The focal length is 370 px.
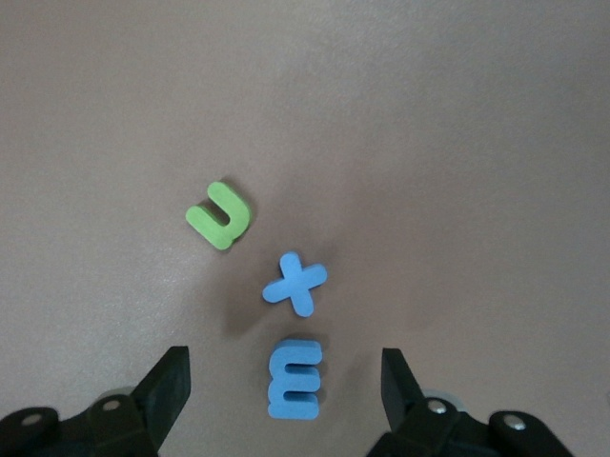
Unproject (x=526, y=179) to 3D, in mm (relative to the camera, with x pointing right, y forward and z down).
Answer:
(99, 167, -24)

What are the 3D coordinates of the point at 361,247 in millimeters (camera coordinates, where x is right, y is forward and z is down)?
(25, 170, 7)

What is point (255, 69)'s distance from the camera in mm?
160

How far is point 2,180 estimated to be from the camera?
0.166 meters

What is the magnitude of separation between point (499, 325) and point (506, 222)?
49mm

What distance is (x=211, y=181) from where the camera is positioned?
16.6cm

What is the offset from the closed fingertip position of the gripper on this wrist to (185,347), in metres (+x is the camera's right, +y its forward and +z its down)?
(-0.040, -0.015, -0.015)

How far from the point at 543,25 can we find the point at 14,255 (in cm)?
25.9

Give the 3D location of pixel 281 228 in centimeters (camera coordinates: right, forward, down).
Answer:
(-1.2, 16.9, -0.2)

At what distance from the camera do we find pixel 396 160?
6.51 inches

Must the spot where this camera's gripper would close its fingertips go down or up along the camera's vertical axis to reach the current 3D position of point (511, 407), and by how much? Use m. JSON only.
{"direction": "down", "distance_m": 0.024}

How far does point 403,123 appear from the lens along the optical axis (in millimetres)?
163

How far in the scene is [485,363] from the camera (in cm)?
17.8

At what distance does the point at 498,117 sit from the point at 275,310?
0.439 feet

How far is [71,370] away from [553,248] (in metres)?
0.237

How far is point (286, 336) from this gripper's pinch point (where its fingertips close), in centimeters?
1.7

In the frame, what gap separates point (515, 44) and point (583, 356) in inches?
5.90

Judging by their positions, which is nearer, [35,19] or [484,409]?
[35,19]

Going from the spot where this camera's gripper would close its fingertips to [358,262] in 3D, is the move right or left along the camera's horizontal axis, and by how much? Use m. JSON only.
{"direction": "right", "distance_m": 0.034}

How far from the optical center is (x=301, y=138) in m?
0.164

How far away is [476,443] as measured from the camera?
0.326 ft

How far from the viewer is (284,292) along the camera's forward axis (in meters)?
0.165

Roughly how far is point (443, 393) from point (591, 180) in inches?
4.76
